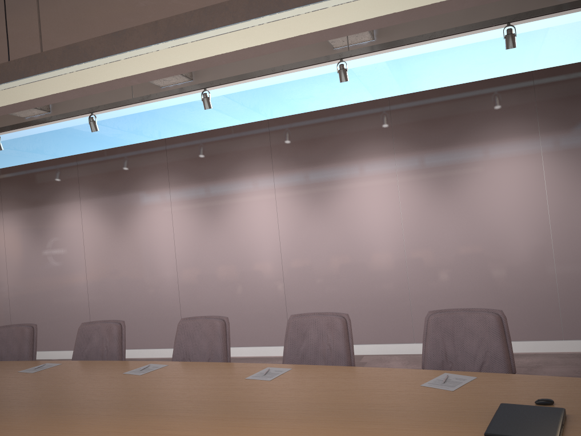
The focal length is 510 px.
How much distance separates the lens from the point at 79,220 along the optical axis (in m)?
7.56

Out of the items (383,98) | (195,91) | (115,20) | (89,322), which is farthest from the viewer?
(195,91)

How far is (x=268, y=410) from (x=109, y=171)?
234 inches

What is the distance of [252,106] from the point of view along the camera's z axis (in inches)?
275

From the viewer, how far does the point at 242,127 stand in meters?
6.66

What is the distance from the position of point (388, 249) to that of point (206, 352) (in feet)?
9.60

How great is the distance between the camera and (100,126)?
7840mm

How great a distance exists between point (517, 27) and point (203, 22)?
491 cm

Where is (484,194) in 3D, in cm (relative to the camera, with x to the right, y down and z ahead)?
(216, -27, 566)

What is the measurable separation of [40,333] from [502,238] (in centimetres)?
675

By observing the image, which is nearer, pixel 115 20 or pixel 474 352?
pixel 474 352

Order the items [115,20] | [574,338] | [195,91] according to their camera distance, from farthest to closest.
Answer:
[195,91]
[574,338]
[115,20]

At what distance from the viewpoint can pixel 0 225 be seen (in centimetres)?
810

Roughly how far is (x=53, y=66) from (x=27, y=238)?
6249 mm

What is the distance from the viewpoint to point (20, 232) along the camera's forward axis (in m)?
7.95

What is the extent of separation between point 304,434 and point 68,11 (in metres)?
2.95

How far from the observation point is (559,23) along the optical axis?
18.7 feet

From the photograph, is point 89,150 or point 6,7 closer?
point 6,7

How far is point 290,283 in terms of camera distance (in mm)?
6430

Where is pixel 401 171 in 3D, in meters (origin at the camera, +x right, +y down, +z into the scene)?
(1.31, -0.54, 5.96)

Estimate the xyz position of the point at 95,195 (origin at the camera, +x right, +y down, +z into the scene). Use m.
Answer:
(-2.87, -0.34, 7.46)

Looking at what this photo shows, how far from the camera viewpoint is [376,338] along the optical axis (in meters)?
6.06

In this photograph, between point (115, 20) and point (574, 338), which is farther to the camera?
point (574, 338)
